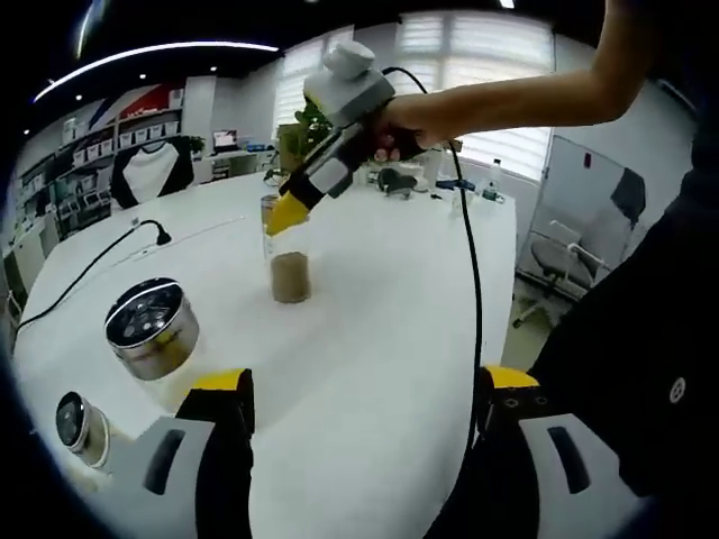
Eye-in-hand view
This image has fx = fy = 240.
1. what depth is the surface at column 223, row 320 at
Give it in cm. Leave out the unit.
23.1
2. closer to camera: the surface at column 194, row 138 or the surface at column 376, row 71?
surface at column 376, row 71
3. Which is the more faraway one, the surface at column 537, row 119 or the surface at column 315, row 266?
surface at column 315, row 266
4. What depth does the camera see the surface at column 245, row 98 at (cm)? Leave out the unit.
343.5
